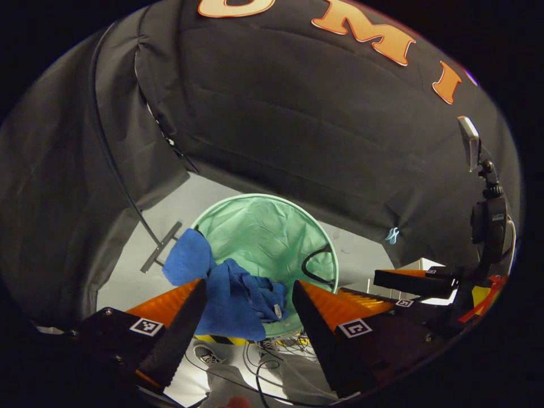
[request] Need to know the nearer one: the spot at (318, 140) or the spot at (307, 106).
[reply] spot at (307, 106)
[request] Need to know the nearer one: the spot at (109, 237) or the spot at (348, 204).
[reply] spot at (109, 237)
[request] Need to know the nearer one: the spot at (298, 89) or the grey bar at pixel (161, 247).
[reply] spot at (298, 89)
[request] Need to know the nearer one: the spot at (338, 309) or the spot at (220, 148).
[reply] spot at (338, 309)
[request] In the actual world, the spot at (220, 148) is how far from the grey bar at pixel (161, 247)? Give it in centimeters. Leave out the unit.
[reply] 60.0
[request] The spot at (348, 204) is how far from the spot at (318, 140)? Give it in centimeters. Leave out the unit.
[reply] 47.3
